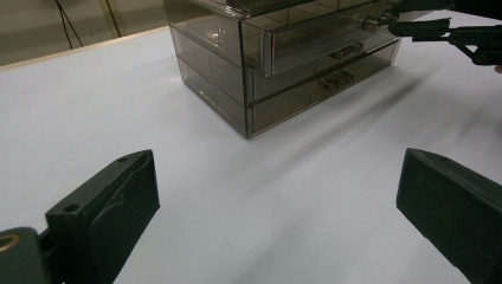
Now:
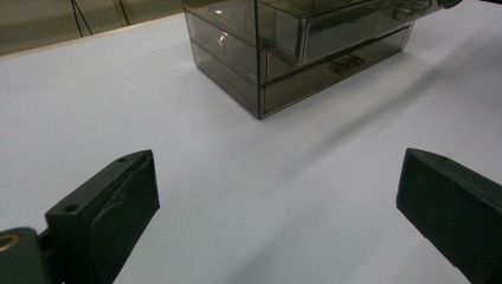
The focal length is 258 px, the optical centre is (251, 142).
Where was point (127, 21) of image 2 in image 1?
[117, 31]
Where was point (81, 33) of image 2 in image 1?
[70, 43]
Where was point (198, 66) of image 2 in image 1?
[185, 82]
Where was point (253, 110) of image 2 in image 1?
[241, 130]
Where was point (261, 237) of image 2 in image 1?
[247, 270]
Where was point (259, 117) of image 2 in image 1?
[247, 137]
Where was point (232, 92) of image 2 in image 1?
[219, 110]
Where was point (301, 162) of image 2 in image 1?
[290, 185]
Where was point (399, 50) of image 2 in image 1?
[388, 64]
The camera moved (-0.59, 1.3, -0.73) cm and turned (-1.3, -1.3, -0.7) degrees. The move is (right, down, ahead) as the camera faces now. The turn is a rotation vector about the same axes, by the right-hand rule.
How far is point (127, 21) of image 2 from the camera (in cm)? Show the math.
Same point in image 1: (117, 31)
Lens distortion: small
With the camera's turn undone = (117, 31) rotated by (1.3, 1.3, 0.7) degrees = (124, 24)
Disparity in x = 124 - 127 = -3 px, too small to triangulate
Depth by eye ≈ 116.6 cm
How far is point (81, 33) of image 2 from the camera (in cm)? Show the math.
Same point in image 1: (70, 43)
Lens distortion: small
With the camera's turn undone = (70, 43) rotated by (1.3, 1.3, 0.7) degrees = (78, 36)
Disparity in x = 78 - 81 = -3 px, too small to triangulate
Depth by eye ≈ 108.4 cm
